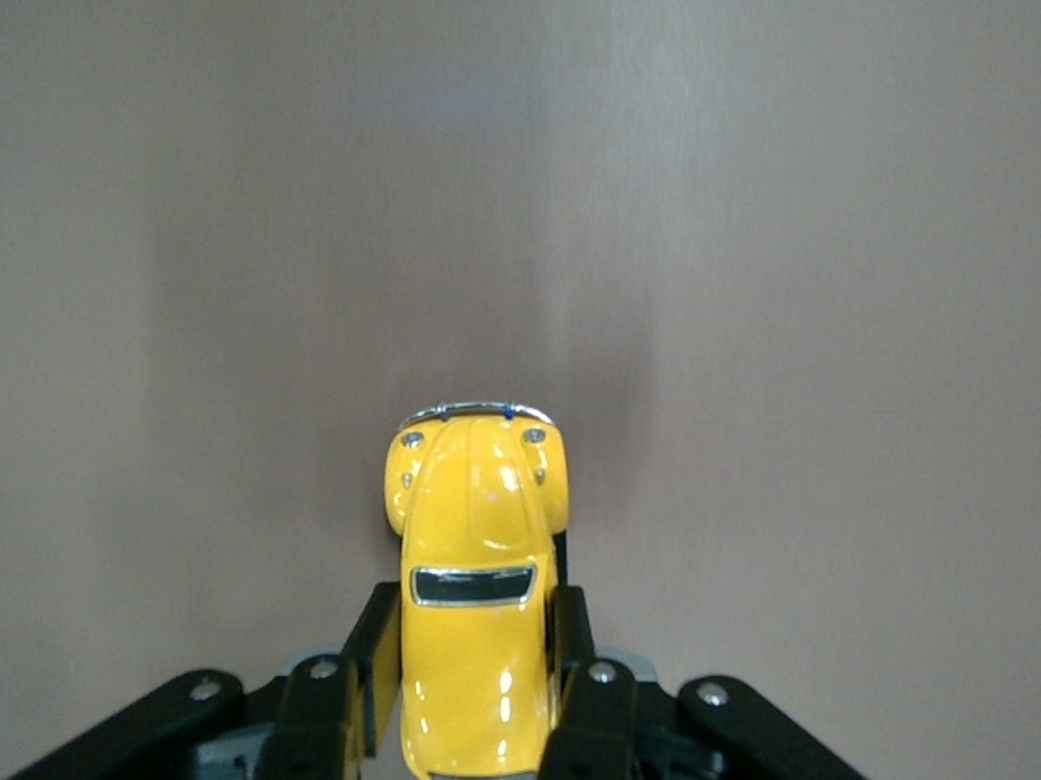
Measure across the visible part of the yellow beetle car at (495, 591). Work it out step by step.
Real span ≈ 3.7 cm
Opposite edges: (400, 591), (557, 591)
Span in the image = 557 − 400 = 157 px
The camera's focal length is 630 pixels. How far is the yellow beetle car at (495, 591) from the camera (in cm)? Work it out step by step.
Depth = focal length × real span / span in the image = 630 × 3.7 / 157 = 14.8 cm
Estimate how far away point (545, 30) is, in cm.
16.8
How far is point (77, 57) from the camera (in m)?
0.168
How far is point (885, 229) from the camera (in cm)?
17.1
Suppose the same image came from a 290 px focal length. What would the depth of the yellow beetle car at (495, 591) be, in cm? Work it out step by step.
Depth = focal length × real span / span in the image = 290 × 3.7 / 157 = 6.8 cm
